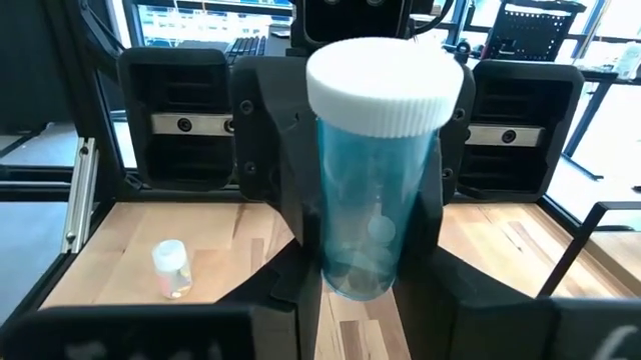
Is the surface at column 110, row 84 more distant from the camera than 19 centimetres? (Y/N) Y.
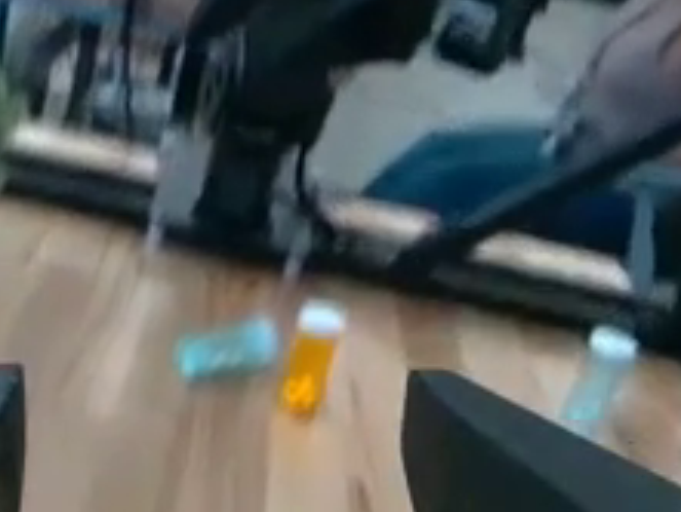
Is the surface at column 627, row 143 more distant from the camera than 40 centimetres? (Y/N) Y.
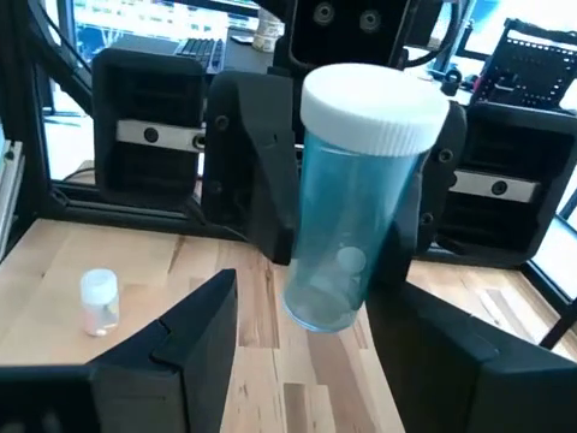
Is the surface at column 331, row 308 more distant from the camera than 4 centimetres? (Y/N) Y.
